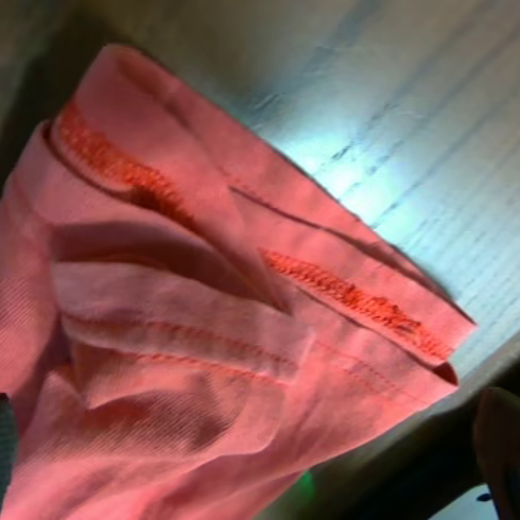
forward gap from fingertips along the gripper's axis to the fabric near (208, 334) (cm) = 2.8
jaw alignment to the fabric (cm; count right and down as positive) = -0.8, -0.5
